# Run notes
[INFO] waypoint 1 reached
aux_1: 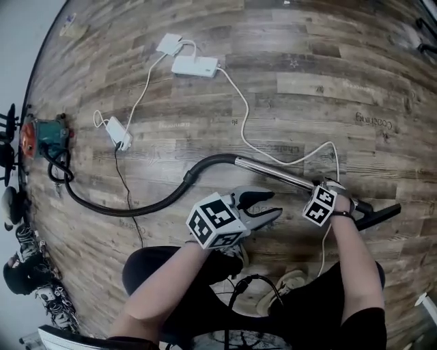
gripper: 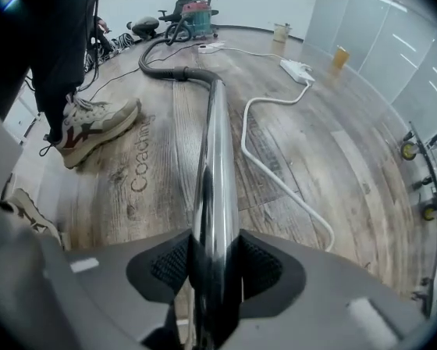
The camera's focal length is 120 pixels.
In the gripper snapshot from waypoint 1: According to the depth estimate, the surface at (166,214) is 17 cm from the camera.
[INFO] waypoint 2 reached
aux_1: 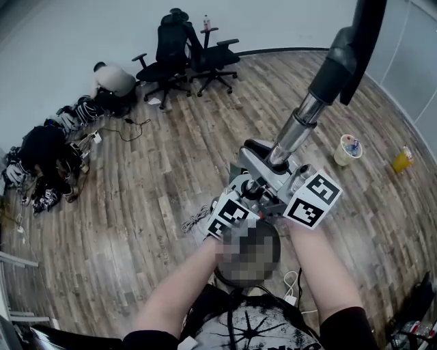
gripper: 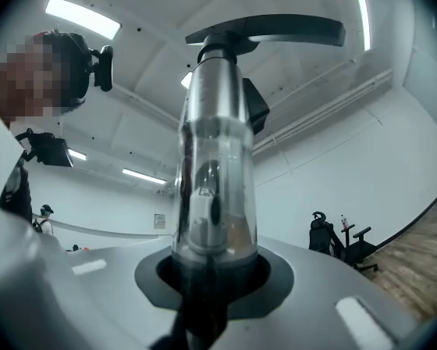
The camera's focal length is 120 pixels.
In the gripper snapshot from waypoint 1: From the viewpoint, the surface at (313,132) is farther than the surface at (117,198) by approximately 6 cm.
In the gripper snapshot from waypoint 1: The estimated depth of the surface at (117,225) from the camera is 16 cm.
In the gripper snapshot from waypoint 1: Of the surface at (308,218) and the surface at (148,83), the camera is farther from the surface at (148,83).
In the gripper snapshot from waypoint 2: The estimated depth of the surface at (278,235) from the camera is 216 cm.
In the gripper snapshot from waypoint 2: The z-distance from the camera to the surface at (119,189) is 313 cm.
